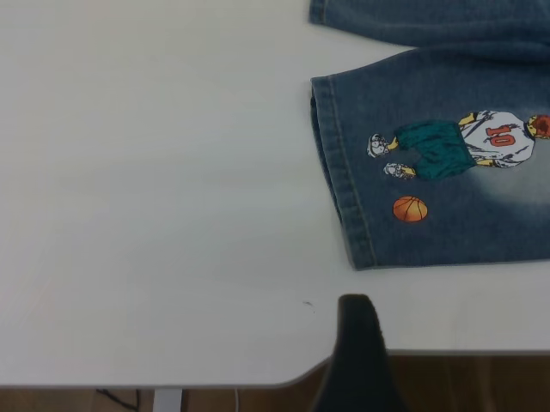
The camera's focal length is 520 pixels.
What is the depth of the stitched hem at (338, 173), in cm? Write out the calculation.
Physical size ≈ 2.0 cm
Endpoints: (325, 177), (349, 171)
Size in the image = √((349 - 325)² + (177 - 171)²) = 25 px
Depth = focal length · physical size / size in the image = 520 · 2.0 / 25 = 41.6 cm
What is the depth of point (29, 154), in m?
0.459
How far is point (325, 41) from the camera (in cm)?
49.0
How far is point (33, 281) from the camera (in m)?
0.400
